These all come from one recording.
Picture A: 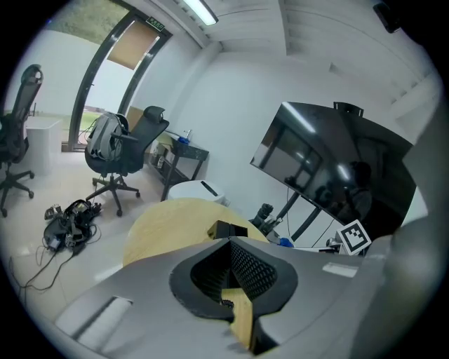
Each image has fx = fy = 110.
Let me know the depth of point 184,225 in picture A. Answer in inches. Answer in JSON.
{"result_in": 13}
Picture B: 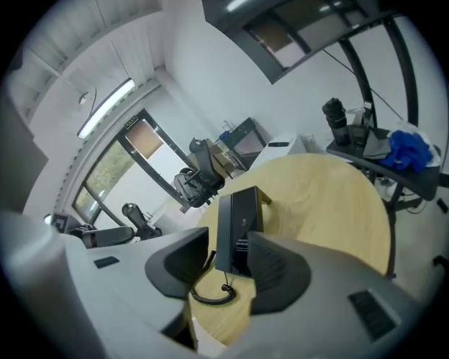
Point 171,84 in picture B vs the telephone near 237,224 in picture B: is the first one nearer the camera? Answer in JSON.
{"result": false}
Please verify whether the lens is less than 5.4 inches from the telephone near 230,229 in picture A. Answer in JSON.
{"result": false}
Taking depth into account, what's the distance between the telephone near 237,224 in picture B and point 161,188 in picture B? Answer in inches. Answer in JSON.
{"result_in": 101}
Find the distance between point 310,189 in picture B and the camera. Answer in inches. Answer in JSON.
{"result_in": 8}
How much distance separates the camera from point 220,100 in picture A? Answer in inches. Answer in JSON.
{"result_in": 48}
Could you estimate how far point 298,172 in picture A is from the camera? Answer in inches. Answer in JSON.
{"result_in": 25}
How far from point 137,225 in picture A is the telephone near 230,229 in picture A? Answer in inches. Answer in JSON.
{"result_in": 11}
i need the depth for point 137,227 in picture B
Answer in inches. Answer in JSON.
{"result_in": 49}
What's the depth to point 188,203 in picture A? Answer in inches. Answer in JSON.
{"result_in": 18}
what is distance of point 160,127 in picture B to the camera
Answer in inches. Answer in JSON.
{"result_in": 77}
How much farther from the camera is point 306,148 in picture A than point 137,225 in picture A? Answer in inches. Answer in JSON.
{"result_in": 15}
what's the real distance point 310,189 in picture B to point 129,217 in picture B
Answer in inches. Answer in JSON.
{"result_in": 69}
